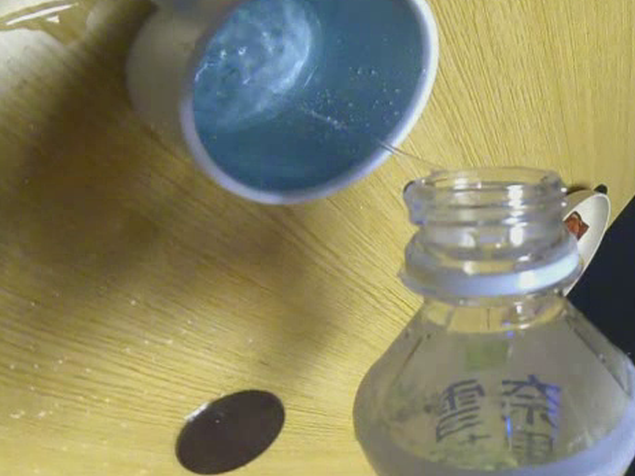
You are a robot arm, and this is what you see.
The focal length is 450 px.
Question: what depth is the uncapped bottle at (x=502, y=409) at
In inches, please. Reply in plain English.
Answer: The uncapped bottle at (x=502, y=409) sits about 2.7 in away.

Question: Say the depth of the dark round coaster at (x=231, y=430). In inches, please. Reply in plain English.
Answer: About 13.4 in.

Question: Distance of the point at (x=543, y=151) from the lens, in inches? Reply in plain English.
Answer: Depth: 16.1 in.

Question: Is it more than 9.6 in from the camera to the point at (x=332, y=294)?
Answer: yes

